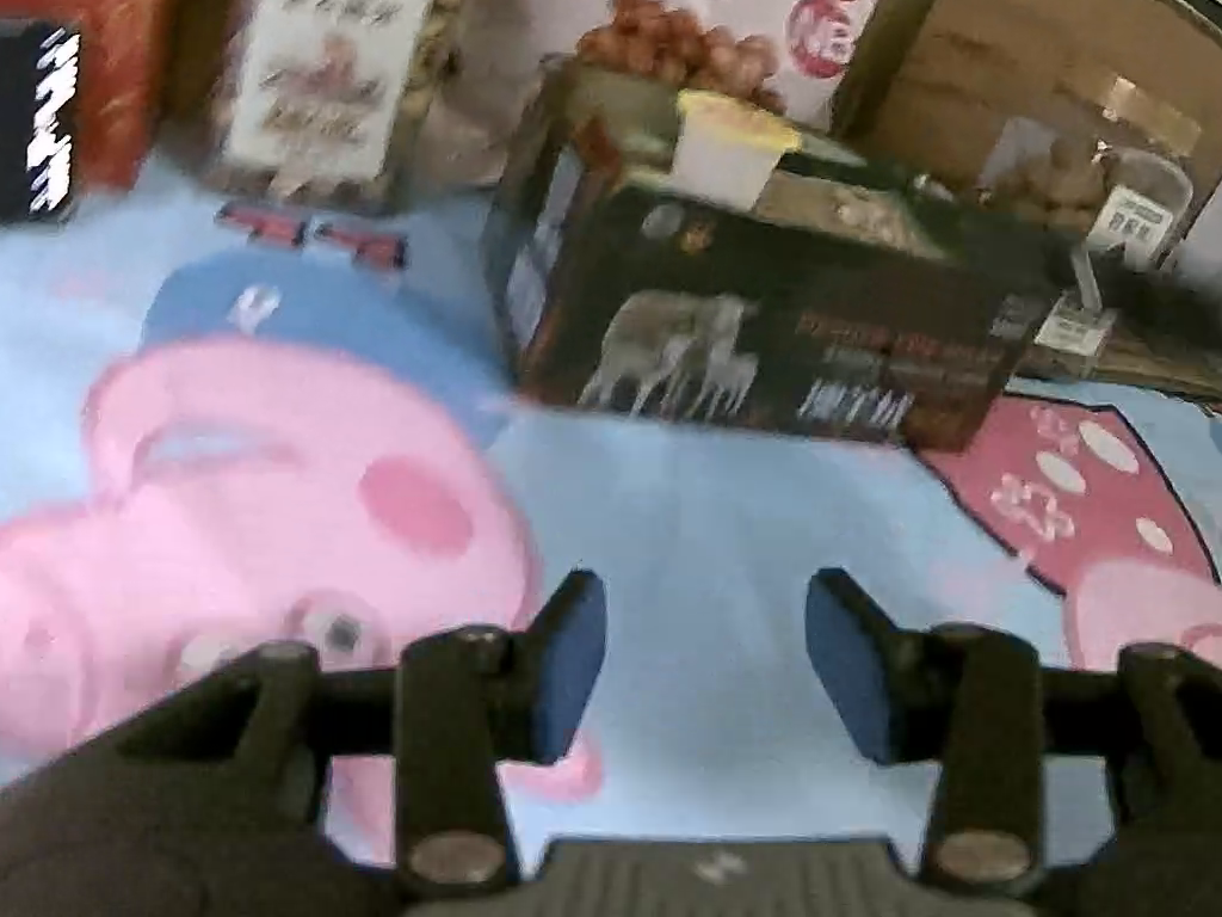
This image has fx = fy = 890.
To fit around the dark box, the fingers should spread 21.7 centimeters.
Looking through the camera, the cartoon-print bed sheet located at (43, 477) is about 17.6 centimeters away.
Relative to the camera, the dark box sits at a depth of 30.7 centimeters.
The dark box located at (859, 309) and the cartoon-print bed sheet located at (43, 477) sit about 26.0 centimeters from each other.
